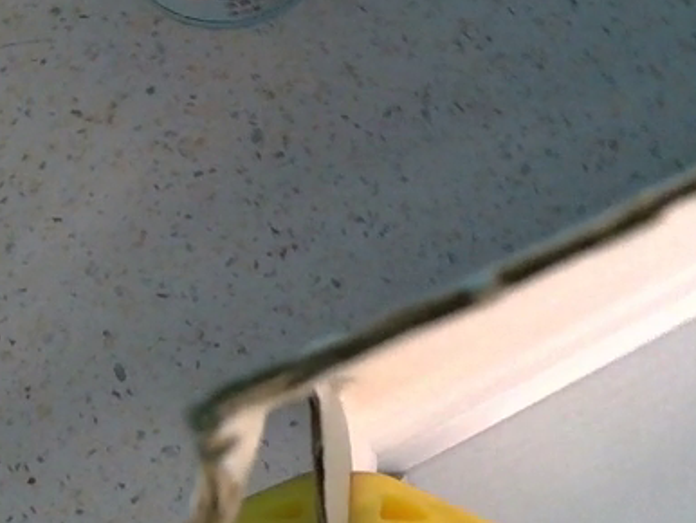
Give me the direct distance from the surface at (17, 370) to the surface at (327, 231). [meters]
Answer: 0.11 m
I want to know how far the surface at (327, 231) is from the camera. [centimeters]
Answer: 22 cm
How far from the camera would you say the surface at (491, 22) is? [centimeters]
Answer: 23 cm
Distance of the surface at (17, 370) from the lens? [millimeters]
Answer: 214 mm
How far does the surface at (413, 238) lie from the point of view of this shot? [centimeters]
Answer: 22 cm
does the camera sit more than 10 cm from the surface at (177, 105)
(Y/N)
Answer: Y
